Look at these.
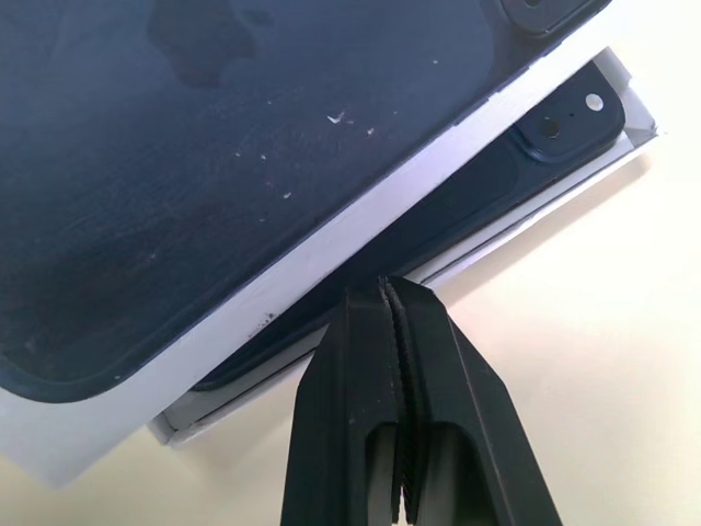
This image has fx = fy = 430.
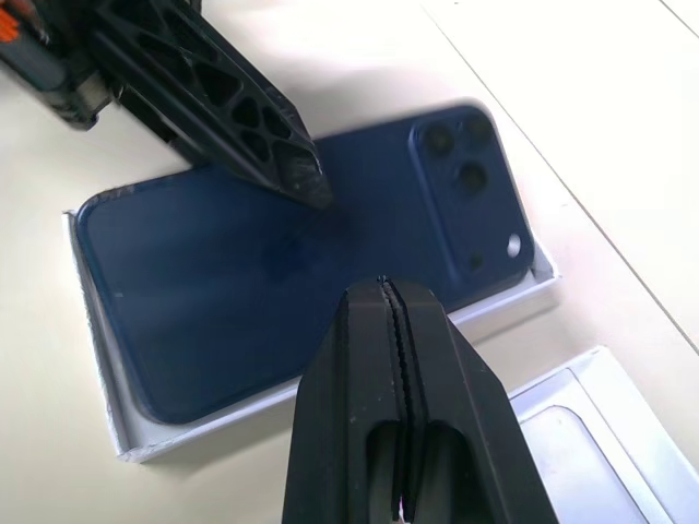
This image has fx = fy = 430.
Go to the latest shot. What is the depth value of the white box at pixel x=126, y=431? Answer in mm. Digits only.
135
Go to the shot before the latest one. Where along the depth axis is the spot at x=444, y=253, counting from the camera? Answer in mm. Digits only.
118
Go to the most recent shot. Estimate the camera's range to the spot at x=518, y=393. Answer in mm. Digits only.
181
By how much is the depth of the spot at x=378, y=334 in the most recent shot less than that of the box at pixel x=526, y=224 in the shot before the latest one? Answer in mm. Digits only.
63
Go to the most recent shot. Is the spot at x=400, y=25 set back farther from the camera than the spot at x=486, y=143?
yes
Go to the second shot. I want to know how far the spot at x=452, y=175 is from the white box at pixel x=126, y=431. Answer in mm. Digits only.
145
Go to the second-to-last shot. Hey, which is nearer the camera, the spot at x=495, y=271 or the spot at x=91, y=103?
spot at x=91, y=103
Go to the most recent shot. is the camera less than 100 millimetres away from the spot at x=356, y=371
yes
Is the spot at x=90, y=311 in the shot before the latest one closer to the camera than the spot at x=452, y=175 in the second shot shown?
yes
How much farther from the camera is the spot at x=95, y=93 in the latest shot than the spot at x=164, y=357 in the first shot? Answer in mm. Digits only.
30
